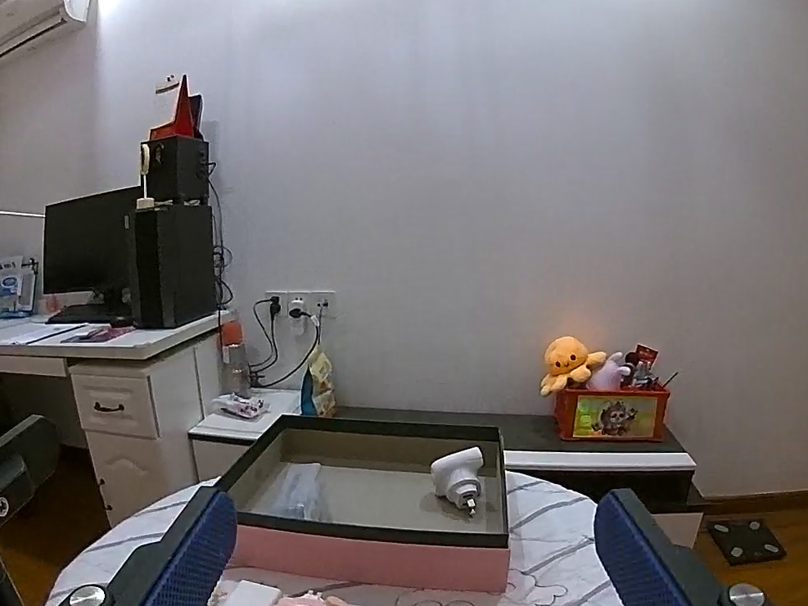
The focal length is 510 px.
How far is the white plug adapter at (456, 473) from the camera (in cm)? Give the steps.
True size ≈ 5.9 cm
Opposite edges: (456, 452), (456, 508)
Size in pixels = 508 - 452 = 56 px
Depth = focal length · true size / size in pixels = 510 · 5.9 / 56 = 53.7 cm
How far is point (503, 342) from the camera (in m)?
1.556
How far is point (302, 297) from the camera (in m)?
1.602
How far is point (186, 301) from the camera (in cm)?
142.1
